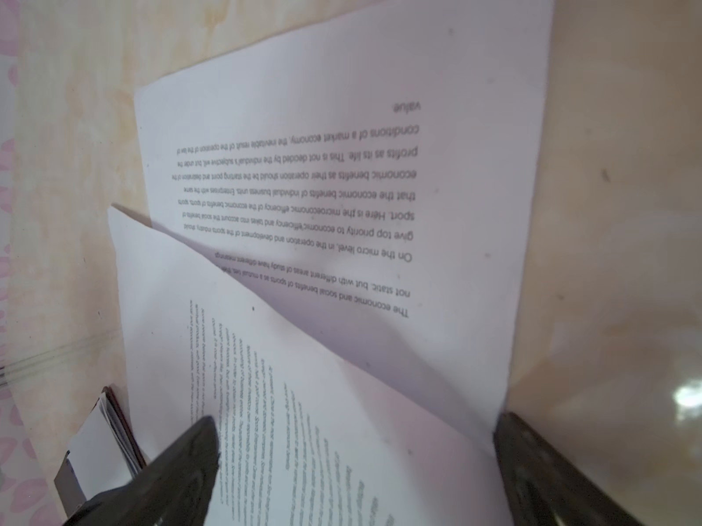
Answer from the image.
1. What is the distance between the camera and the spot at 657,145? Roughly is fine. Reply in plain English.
In camera coordinates, the spot at 657,145 has a depth of 0.07 metres.
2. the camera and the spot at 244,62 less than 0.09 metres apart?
no
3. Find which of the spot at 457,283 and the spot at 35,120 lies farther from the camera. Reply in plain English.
From the camera's viewpoint, the farther of the spot at 457,283 and the spot at 35,120 is the spot at 35,120.
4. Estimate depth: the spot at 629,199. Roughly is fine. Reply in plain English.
The distance from the camera to the spot at 629,199 is 0.07 metres.
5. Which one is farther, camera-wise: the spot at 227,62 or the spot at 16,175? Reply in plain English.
Between the spot at 227,62 and the spot at 16,175, the one lying at greater depth is the spot at 16,175.
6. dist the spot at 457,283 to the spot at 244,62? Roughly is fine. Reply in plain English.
In the real scene, the spot at 457,283 and the spot at 244,62 are separated by 0.12 metres, point to point.
